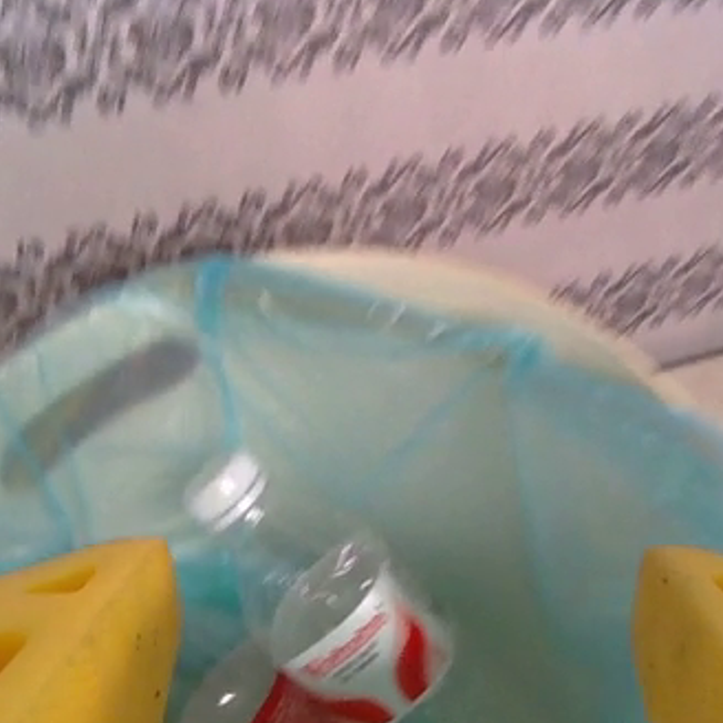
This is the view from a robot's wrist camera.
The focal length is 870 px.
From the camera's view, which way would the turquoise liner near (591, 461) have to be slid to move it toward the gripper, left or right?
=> left
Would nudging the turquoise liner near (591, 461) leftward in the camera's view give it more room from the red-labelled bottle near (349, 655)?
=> no
